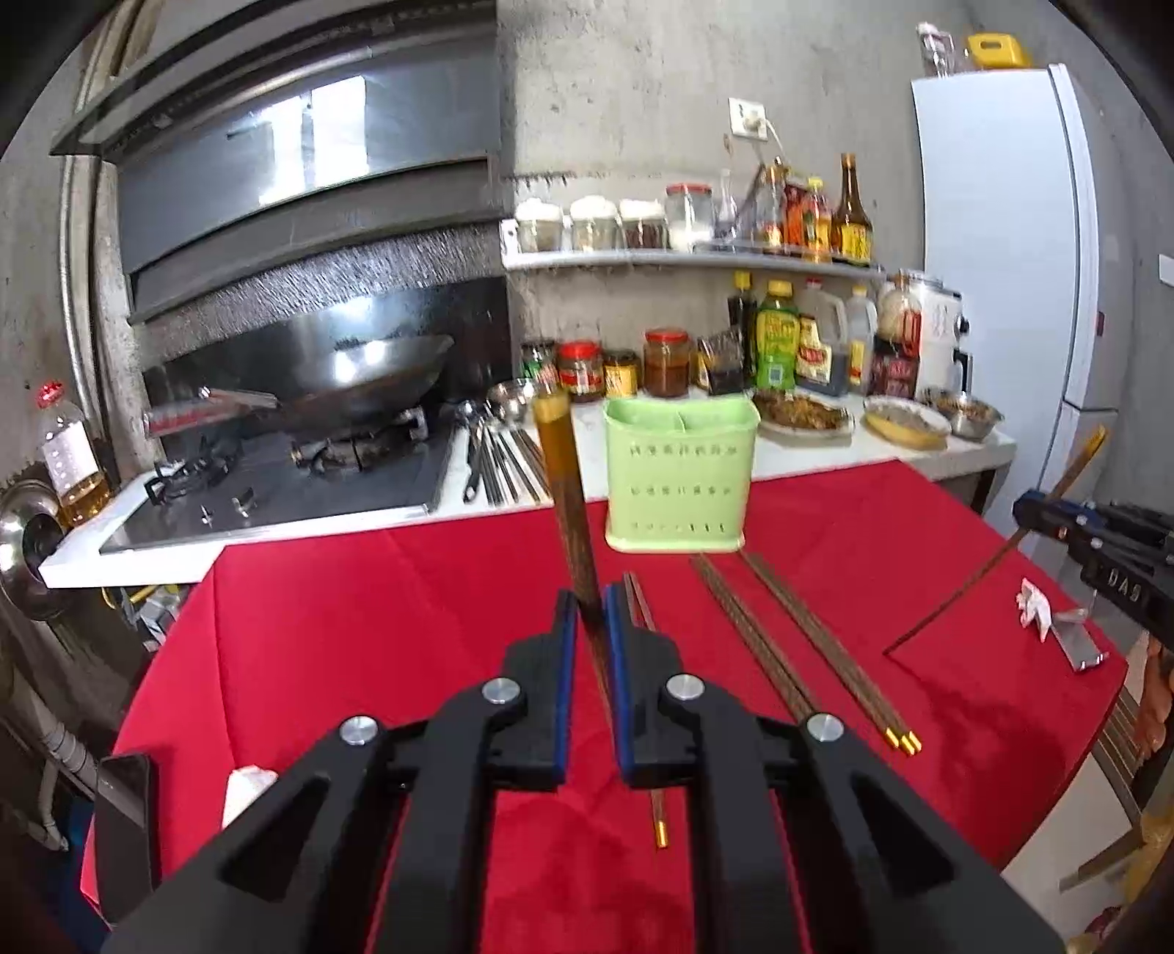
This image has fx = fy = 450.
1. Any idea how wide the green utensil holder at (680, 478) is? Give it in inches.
Approximately 5.3 in.
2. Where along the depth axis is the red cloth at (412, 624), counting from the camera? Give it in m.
0.362 m from the camera.
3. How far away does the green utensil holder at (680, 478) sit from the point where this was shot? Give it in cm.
Depth: 40.6 cm.
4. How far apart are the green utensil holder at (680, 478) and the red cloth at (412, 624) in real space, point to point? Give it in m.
Somewhere around 0.273 m.
